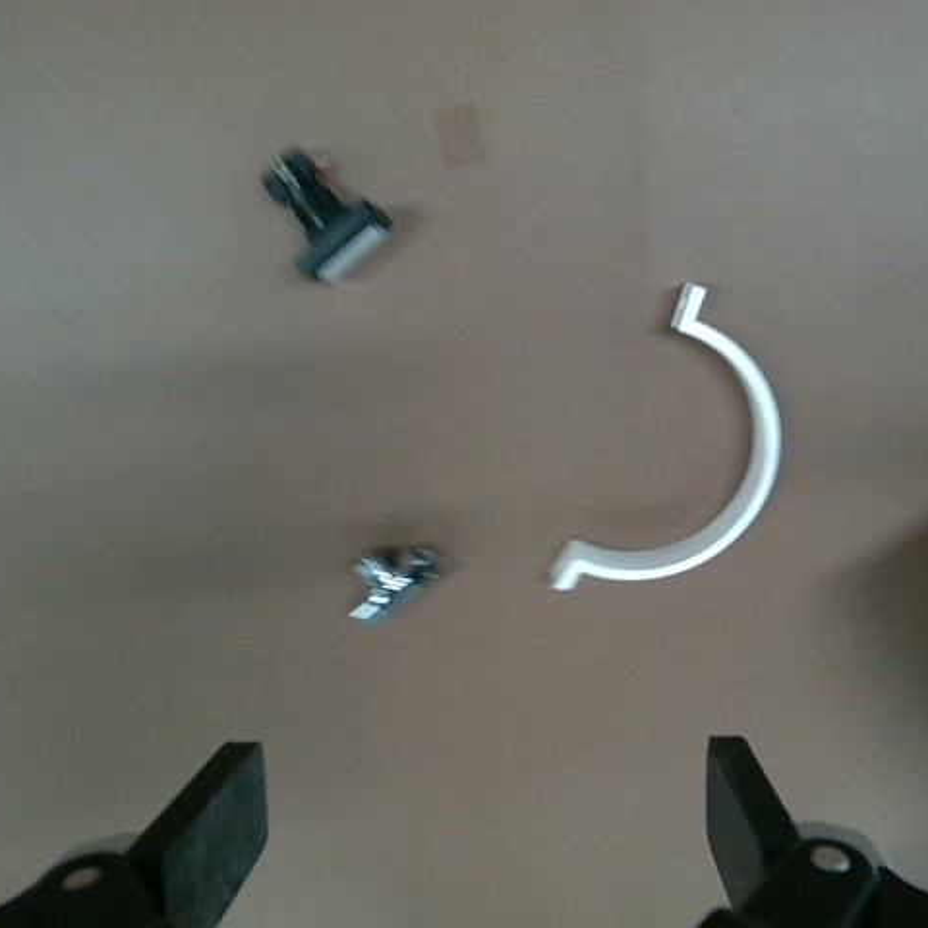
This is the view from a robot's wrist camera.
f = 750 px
Query: Along the approach direction, how far is the white curved strip at (580, 559) past the fingertips? Roughly is fine.
Result: roughly 29 centimetres
Query: lateral delta fingertips to the white curved strip at (580, 559)
Roughly is fine.
Result: right by 4 centimetres
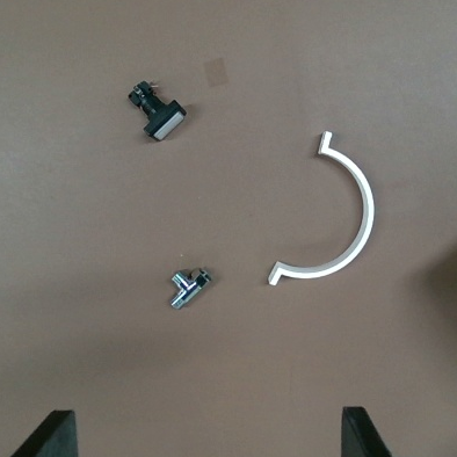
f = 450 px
Query: Along the approach direction, how far is the white curved strip at (281, 269) past the fingertips? Roughly is fine.
Result: roughly 39 centimetres
Query: lateral delta fingertips to the white curved strip at (281, 269)
Roughly is fine.
Result: right by 6 centimetres
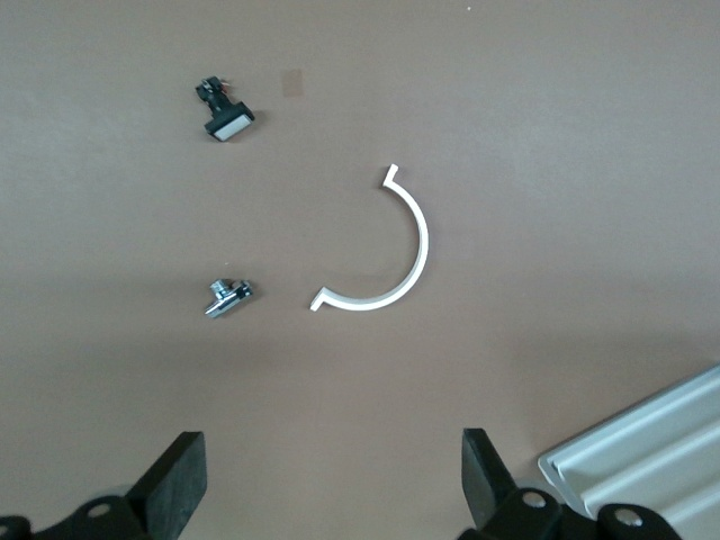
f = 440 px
Query: Along the approach direction, how far is the white curved strip at (326, 297) past the fingertips? Roughly is fine.
Result: roughly 36 centimetres
Query: lateral delta fingertips to the white curved strip at (326, 297)
Roughly is fine.
Result: left by 3 centimetres
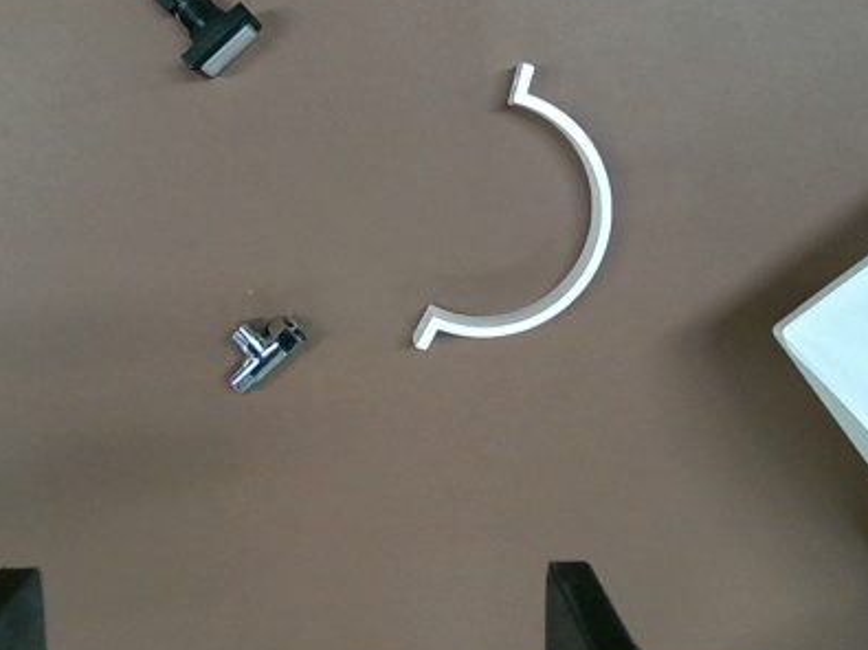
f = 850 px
Query: Along the approach direction, how far is the white curved strip at (438, 319) past the fingertips? Roughly is fine.
Result: roughly 39 centimetres
Query: lateral delta fingertips to the white curved strip at (438, 319)
Roughly is fine.
Result: right by 6 centimetres
